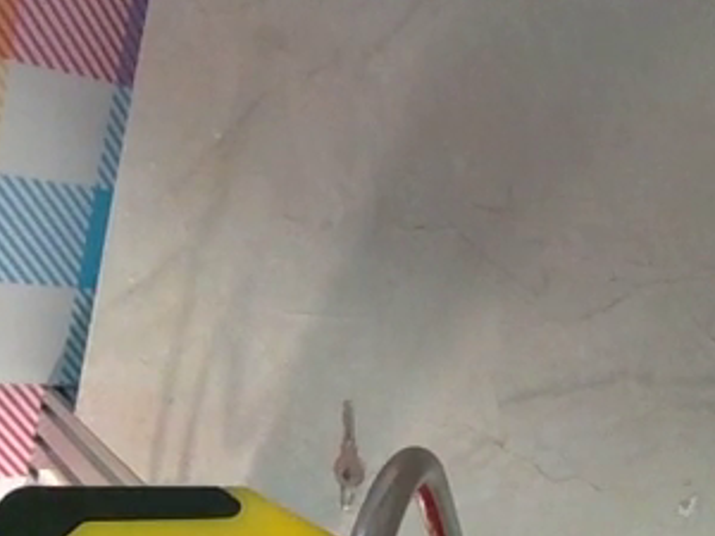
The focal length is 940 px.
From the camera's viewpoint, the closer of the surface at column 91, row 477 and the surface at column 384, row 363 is the surface at column 384, row 363.
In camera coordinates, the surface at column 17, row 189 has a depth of 73.6 cm.
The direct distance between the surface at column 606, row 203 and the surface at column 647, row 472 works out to 10.5 cm.
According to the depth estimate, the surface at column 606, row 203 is 37.3 cm from the camera.
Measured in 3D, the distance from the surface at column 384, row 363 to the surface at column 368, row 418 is 3.0 cm.
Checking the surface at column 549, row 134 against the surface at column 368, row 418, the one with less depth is the surface at column 549, row 134.
